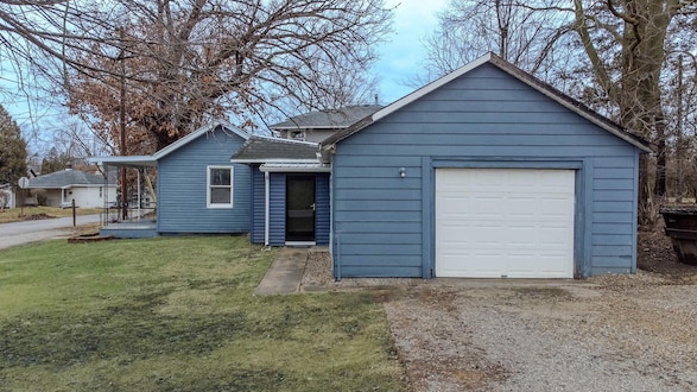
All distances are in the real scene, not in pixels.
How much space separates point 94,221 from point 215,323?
24173 mm

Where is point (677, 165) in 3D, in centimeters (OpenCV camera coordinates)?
(924, -85, 1336)

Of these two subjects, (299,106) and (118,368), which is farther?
(299,106)

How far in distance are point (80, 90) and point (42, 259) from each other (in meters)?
8.46

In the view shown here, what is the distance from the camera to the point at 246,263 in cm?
1044

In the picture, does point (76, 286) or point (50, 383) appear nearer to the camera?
point (50, 383)

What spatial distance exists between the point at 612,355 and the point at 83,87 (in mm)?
5990

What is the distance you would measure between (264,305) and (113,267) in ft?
16.9

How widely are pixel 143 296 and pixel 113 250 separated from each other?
234 inches

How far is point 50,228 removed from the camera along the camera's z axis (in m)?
21.9

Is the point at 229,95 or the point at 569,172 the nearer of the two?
the point at 229,95

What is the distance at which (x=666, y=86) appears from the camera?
11535 mm

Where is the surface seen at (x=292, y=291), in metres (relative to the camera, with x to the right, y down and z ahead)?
(-0.90, 1.54, 7.58)

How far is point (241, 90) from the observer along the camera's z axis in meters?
4.71

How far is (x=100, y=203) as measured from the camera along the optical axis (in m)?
46.7

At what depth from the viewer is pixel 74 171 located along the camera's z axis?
46.2m

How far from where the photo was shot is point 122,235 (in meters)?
15.7

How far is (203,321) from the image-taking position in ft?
19.9

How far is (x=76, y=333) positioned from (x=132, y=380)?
1.96m

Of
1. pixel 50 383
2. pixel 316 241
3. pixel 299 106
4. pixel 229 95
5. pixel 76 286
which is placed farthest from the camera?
pixel 316 241

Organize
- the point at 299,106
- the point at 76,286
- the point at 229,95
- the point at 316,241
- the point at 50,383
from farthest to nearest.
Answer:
the point at 316,241 > the point at 76,286 > the point at 299,106 > the point at 229,95 > the point at 50,383

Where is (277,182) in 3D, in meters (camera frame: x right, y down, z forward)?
(-1.97, -0.38, 12.97)

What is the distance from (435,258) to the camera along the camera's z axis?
841cm
